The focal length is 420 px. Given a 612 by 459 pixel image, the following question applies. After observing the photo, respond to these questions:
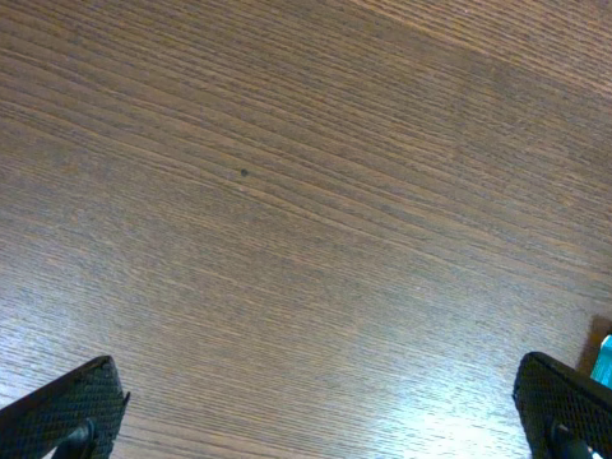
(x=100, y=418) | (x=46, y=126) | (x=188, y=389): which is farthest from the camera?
(x=188, y=389)

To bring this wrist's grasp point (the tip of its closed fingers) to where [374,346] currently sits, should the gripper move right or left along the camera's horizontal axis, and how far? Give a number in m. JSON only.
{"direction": "right", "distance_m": 0.035}

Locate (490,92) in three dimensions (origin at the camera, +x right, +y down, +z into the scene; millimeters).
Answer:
(92, -68, 201)

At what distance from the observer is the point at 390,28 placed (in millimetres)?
196

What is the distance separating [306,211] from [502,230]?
0.10m

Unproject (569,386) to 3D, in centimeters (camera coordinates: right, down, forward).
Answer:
(4.9, 2.9, 7.4)

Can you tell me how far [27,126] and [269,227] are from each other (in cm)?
12.9

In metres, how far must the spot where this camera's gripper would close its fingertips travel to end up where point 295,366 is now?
0.15

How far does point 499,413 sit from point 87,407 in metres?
0.23

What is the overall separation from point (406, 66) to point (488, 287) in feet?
0.41

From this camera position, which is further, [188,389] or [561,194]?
[188,389]

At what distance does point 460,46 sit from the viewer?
0.20m

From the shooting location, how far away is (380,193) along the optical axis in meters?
0.21

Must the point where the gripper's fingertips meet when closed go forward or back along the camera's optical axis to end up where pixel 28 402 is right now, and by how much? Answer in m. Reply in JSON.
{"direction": "back", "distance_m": 0.023}

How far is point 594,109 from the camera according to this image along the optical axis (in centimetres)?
20.2

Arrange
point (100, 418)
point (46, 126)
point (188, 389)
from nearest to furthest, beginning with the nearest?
point (100, 418)
point (46, 126)
point (188, 389)

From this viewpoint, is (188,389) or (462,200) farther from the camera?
(188,389)

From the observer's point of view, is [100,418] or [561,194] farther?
[561,194]

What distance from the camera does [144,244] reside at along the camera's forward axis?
22.0cm

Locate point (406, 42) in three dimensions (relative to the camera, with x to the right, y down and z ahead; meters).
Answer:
(0.048, -0.090, 0.197)

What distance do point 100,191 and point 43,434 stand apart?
0.540 feet

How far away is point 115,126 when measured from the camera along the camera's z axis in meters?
0.21

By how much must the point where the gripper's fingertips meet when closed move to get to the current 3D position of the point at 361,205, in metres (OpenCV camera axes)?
(0.026, -0.046, 0.119)

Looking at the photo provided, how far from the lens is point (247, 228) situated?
0.22 metres

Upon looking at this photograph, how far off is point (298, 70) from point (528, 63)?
113mm

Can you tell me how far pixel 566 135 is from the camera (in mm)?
205

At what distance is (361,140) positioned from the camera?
8.17 inches
